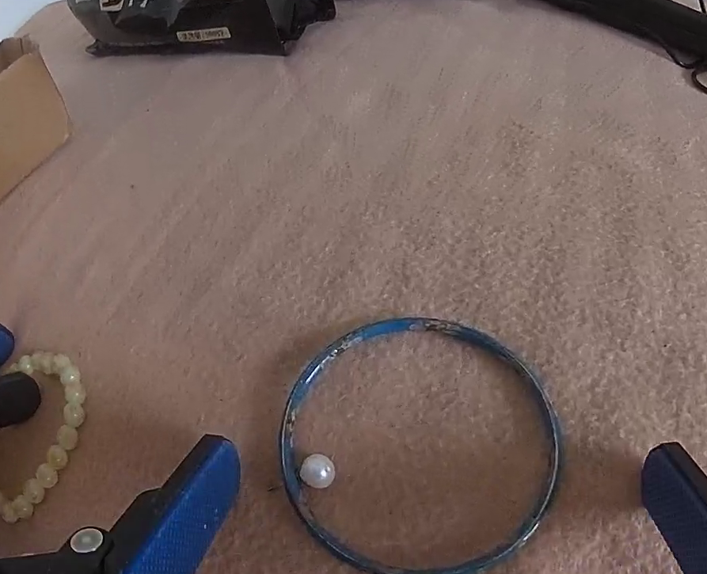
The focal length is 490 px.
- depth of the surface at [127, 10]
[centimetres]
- 29.2 centimetres or so.
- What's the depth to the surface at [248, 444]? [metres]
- I'd say 0.124 metres.
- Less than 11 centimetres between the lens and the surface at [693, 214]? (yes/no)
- No.
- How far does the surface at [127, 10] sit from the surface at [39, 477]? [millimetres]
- approx 318 millimetres
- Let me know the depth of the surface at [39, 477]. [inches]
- Depth: 4.9 inches.
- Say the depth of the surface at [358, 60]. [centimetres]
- The surface at [358, 60] sits about 24.6 centimetres away.
